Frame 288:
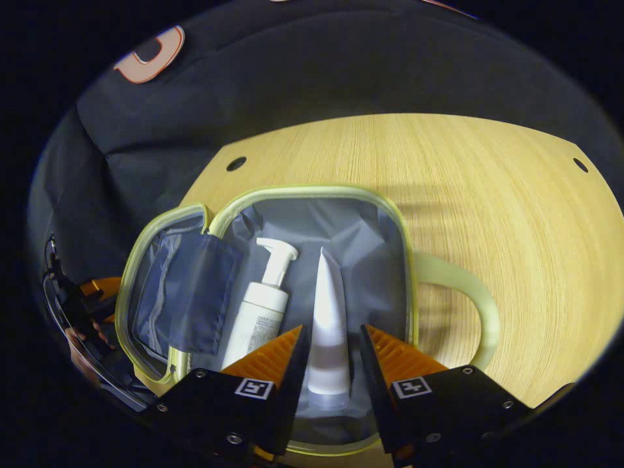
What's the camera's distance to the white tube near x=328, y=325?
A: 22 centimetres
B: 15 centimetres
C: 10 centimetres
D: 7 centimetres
B

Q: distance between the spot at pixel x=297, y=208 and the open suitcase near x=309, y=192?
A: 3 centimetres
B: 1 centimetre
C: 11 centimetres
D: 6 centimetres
A

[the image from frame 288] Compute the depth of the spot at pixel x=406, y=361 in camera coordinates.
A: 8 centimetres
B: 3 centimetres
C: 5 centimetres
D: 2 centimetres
A

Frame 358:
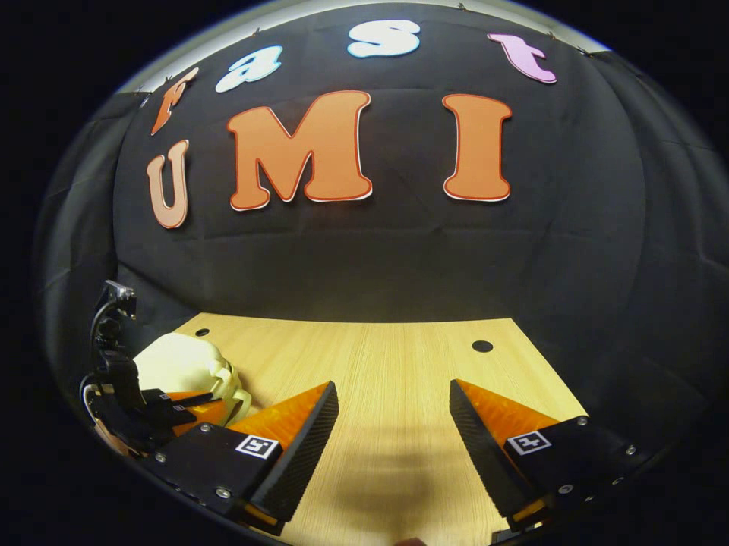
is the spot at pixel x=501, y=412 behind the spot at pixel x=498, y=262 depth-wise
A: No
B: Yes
A

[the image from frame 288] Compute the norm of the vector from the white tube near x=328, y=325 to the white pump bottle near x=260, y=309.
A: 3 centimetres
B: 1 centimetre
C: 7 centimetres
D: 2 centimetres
C

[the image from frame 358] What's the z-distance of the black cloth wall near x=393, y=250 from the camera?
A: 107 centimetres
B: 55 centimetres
B

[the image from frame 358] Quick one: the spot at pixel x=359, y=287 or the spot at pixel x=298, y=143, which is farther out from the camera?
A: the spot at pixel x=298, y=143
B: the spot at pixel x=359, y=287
B

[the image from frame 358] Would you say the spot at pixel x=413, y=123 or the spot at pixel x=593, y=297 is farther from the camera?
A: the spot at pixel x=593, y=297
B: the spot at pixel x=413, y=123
A

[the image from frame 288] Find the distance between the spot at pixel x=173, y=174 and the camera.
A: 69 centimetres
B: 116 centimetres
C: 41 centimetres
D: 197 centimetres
C

